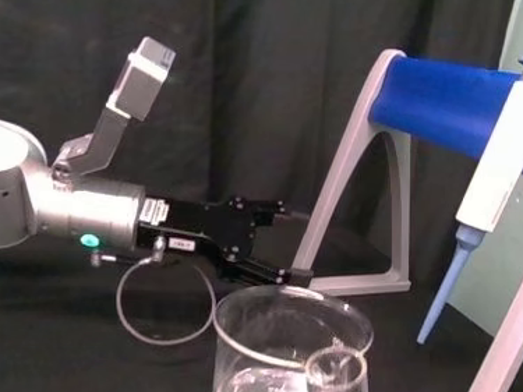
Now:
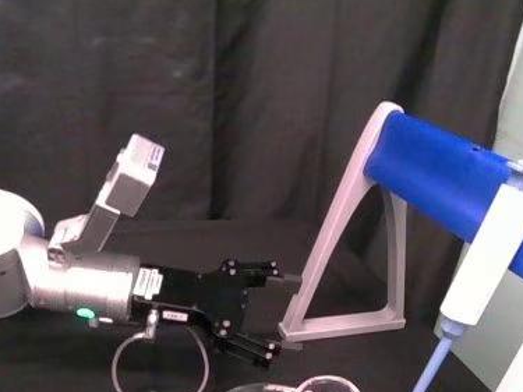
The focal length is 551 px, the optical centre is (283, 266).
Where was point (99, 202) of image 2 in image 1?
[109, 105]
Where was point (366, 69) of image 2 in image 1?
[362, 51]
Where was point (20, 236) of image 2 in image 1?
[23, 159]
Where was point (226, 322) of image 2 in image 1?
[235, 248]
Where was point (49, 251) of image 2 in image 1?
[54, 170]
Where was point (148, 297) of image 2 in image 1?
[155, 224]
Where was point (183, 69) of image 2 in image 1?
[183, 44]
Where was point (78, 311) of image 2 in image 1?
[82, 238]
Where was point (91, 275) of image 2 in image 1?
[96, 199]
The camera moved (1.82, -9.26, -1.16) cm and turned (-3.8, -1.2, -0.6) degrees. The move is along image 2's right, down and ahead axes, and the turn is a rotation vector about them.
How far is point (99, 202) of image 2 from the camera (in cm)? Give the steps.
Match in image 1: (109, 105)
Lens distortion: small
Without the rotation = (109, 105) rotated by (3.8, 1.2, 0.6) degrees = (120, 64)
Disparity in y = 64 - 202 = -138 px
Pixels from centre = 64 - 266 = -202 px
Depth = (focal length × move down - pixels from centre × move ahead) / disparity = (551 × (-9.26) - (-202) × (-1.16)) / (-138) = (-5102.26 - 234.32) / (-138) = -5336.58 / (-138) = 38.7 cm
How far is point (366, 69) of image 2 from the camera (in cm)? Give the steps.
Match in image 1: (362, 51)
Lens distortion: small
Without the rotation = (362, 51) rotated by (3.8, 1.2, 0.6) degrees = (379, 8)
Disparity in y = 8 - 69 = -61 px
Pixels from centre = 8 - 266 = -258 px
Depth = (focal length × move down - pixels from centre × move ahead) / disparity = (551 × (-9.26) - (-258) × (-1.16)) / (-61) = (-5102.26 - 299.28) / (-61) = -5401.54 / (-61) = 88.5 cm
